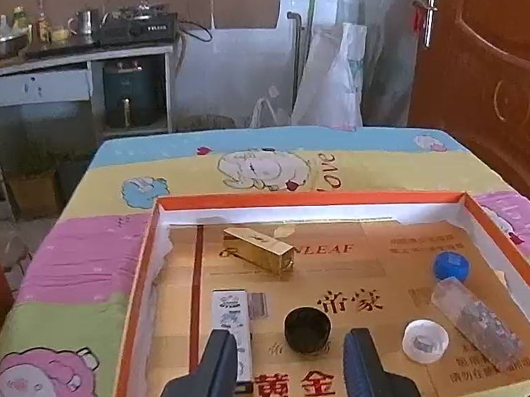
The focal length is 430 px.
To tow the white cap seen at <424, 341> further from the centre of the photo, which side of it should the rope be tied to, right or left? Right.
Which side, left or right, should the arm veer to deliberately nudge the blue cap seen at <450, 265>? Right.
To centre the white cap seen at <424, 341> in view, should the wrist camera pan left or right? Right.
